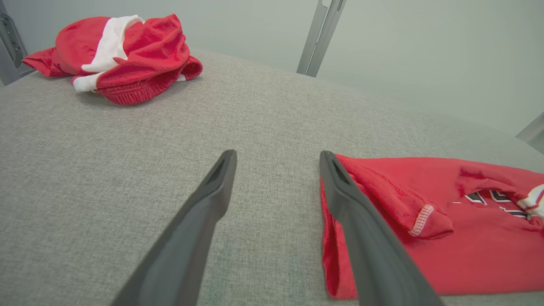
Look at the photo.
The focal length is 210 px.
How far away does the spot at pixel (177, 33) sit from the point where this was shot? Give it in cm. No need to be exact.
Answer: Seen from the camera, the spot at pixel (177, 33) lies at a depth of 25 centimetres.
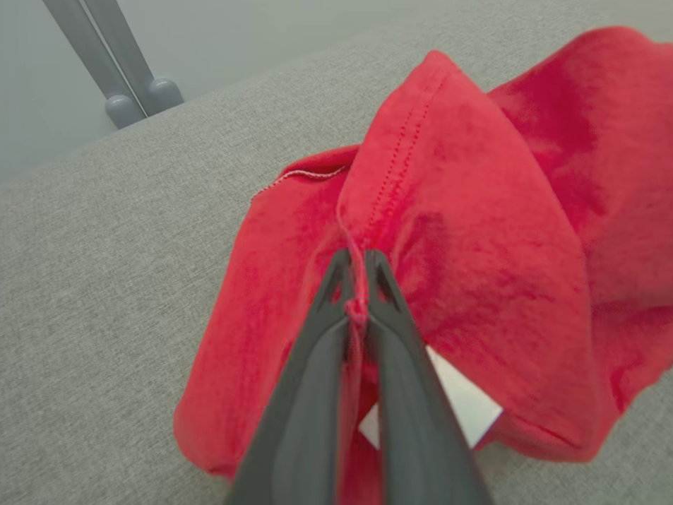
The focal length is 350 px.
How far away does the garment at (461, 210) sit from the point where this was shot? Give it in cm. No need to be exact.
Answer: Seen from the camera, the garment at (461, 210) lies at a depth of 9 centimetres.
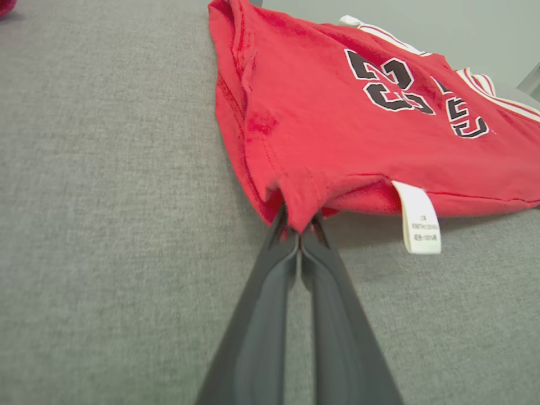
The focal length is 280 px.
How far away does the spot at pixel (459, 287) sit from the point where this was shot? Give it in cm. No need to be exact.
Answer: Seen from the camera, the spot at pixel (459, 287) lies at a depth of 16 centimetres.
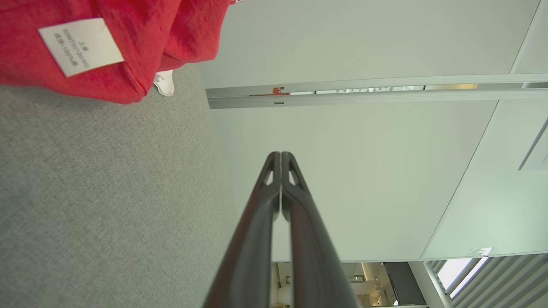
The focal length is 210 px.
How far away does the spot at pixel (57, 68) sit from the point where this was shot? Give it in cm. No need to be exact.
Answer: Seen from the camera, the spot at pixel (57, 68) lies at a depth of 11 centimetres.
